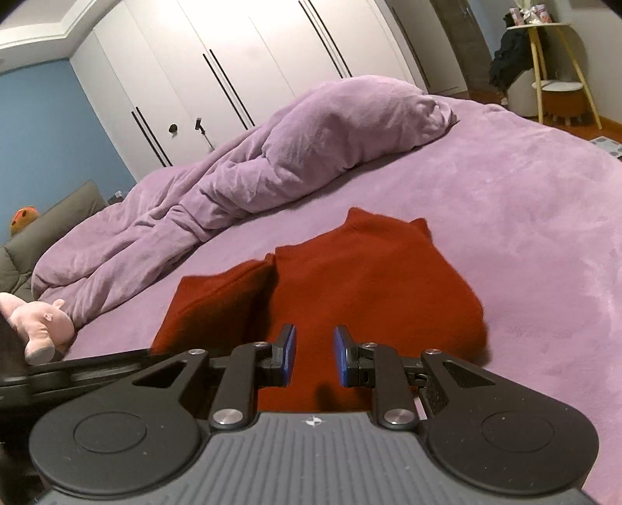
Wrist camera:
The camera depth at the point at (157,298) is 21in.
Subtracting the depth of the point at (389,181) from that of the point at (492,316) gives -10in.
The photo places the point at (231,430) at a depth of 2in.
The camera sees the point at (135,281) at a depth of 25in.
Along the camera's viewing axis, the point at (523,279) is 7in out.
